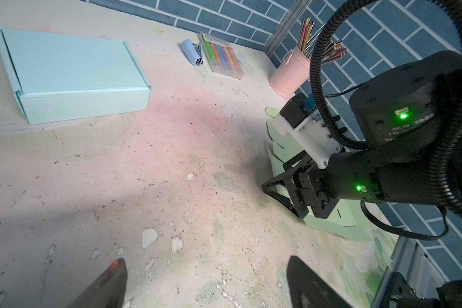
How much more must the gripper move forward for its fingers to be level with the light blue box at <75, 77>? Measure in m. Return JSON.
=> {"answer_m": 0.192}
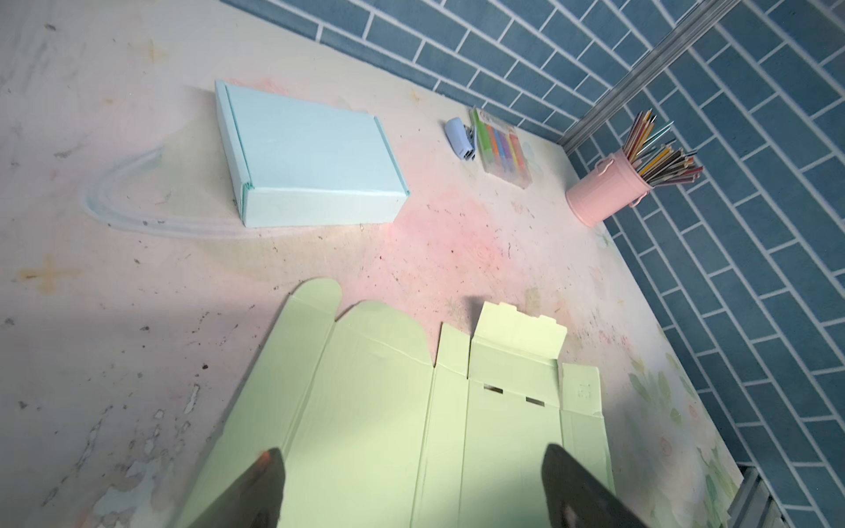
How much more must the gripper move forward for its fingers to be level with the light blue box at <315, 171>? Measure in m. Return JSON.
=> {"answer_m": 0.210}
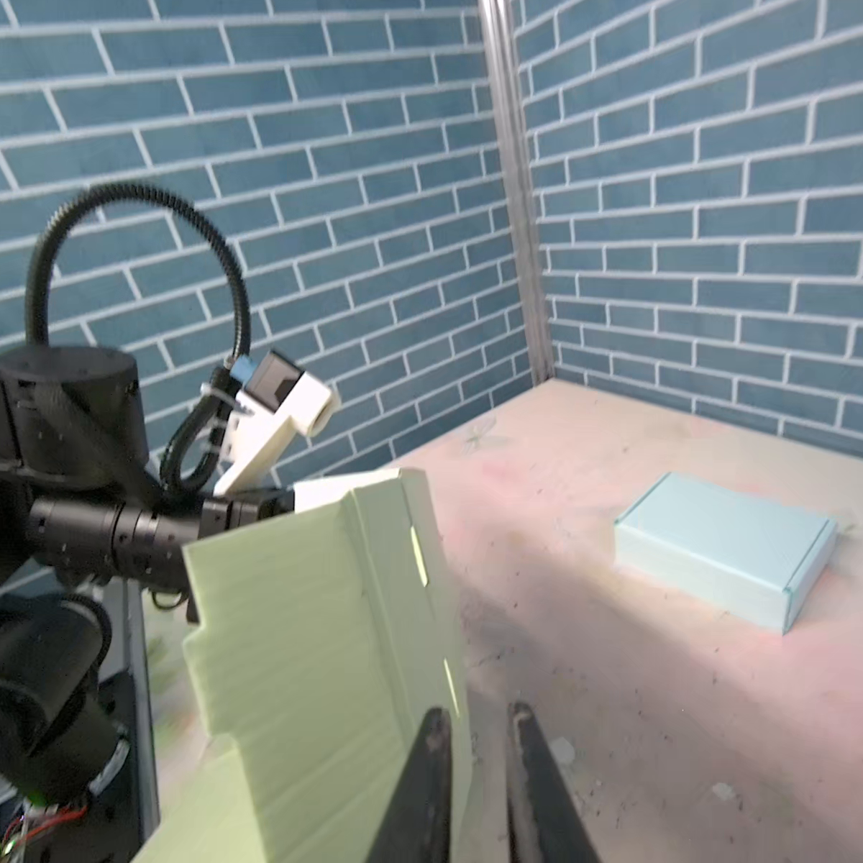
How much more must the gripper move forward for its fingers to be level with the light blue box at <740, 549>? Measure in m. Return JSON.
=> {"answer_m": 0.264}
